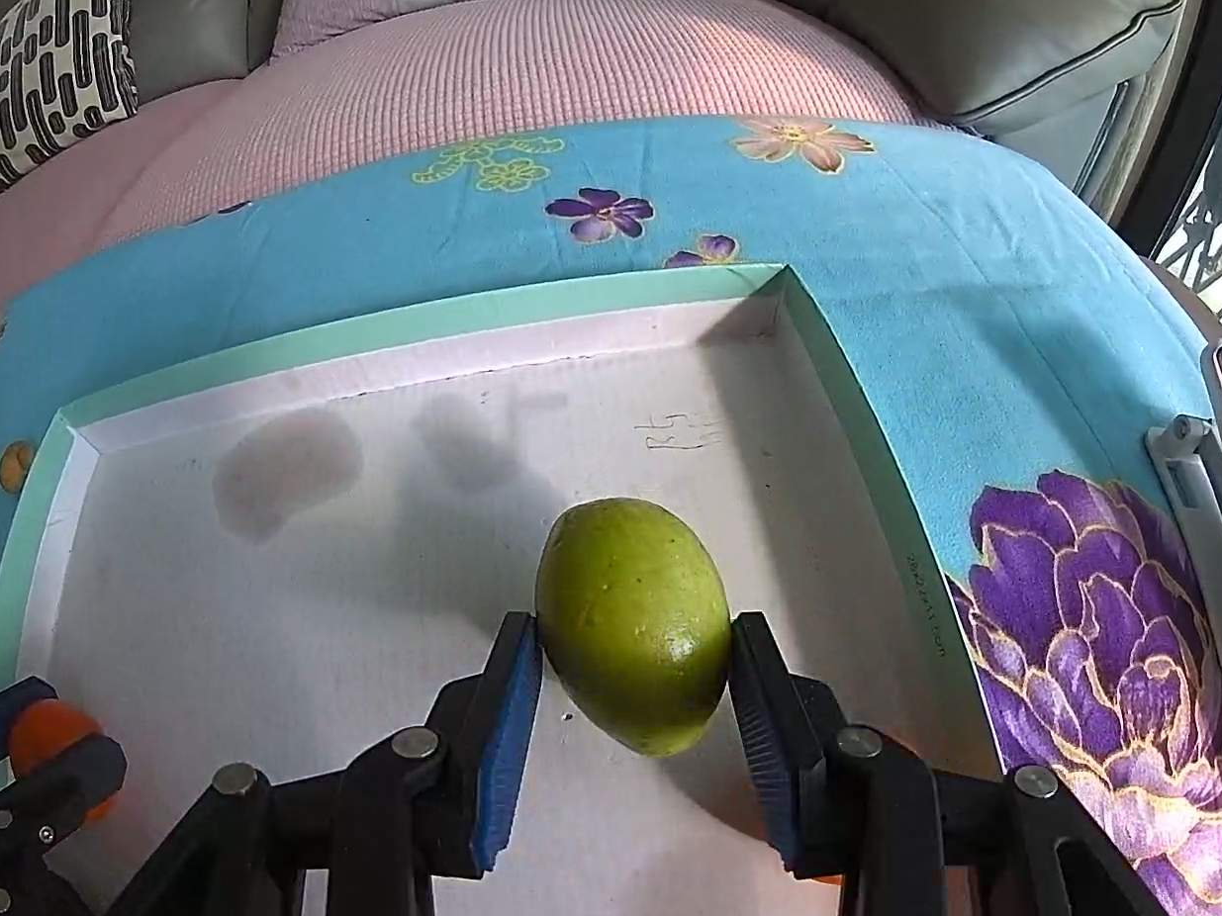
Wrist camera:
**Question:** Measure the green fruit at pixel (633, 616) to the mint-edged white tray at pixel (254, 554), straight line. [cm] Answer in JSON.
**Answer:** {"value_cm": 13.0}

**Question:** the green fruit at pixel (633, 616), width
[cm] Answer in JSON.
**Answer:** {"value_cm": 3.5}

**Question:** Is the green fruit at pixel (633, 616) or is the mint-edged white tray the farther one from the camera? Answer in JSON.
**Answer:** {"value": "mint-edged white tray"}

